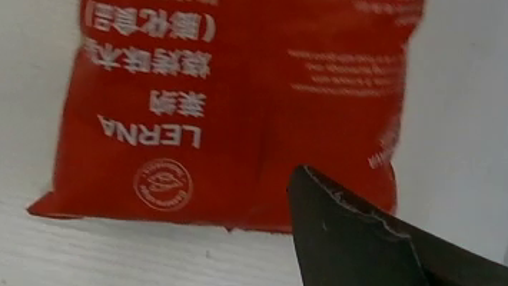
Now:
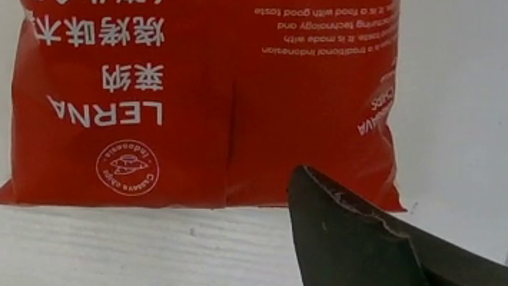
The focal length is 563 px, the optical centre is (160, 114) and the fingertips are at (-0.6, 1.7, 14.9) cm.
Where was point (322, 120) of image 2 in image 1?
[338, 152]
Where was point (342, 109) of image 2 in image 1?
[356, 143]
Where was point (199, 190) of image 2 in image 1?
[226, 209]
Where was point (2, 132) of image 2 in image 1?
[40, 149]
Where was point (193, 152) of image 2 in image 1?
[224, 173]
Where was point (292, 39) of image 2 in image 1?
[319, 78]
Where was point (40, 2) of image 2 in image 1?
[104, 32]
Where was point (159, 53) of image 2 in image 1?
[203, 84]
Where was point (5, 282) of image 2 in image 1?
out of view
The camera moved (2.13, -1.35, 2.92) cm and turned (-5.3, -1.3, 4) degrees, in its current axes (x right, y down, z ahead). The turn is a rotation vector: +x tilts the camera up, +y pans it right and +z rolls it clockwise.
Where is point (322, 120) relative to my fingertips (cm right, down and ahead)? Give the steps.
Match in image 1: (338, 152)
Lens distortion: small
Without the rotation = (338, 152) rotated by (5.3, 1.3, -4) degrees = (352, 87)
Disparity in y = 87 - 120 = -33 px
Pixels from centre = 87 - 114 = -27 px
Depth = (focal length · move down - pixels from centre · move ahead) / disparity = (563 · (-1.35) - (-27) · 2.92) / (-33) = (-760.05 - (-78.84)) / (-33) = -681.21 / (-33) = 20.6 cm
Right of the camera = (x - centre x) · depth / focal length = (322 - 160) · 20.6 / 563 = 5.9 cm
Down from the camera = (y - centre y) · depth / focal length = (120 - 114) · 20.6 / 563 = 0.2 cm
Offset = (right, down, depth) - fingertips = (5.9, 0.2, 20.6) - (-0.6, 1.7, 14.9) = (6.5, -1.5, 5.7) cm
Between the fingers? no
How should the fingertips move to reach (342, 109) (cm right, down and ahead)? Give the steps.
Match in image 1: (356, 143)
Lens distortion: small
Without the rotation = (356, 143) rotated by (5.3, 1.3, -4) degrees = (370, 77)
Disparity in y = 77 - 109 = -32 px
Pixels from centre = 77 - 114 = -37 px
Depth = (focal length · move down - pixels from centre · move ahead) / disparity = (563 · (-1.35) - (-37) · 2.92) / (-32) = (-760.05 - (-108.04)) / (-32) = -652.01 / (-32) = 20.4 cm
Right of the camera = (x - centre x) · depth / focal length = (342 - 160) · 20.4 / 563 = 6.6 cm
Down from the camera = (y - centre y) · depth / focal length = (109 - 114) · 20.4 / 563 = -0.2 cm
Offset = (right, down, depth) - fingertips = (6.6, -0.2, 20.4) - (-0.6, 1.7, 14.9) = (7.2, -1.9, 5.5) cm
Between the fingers? no
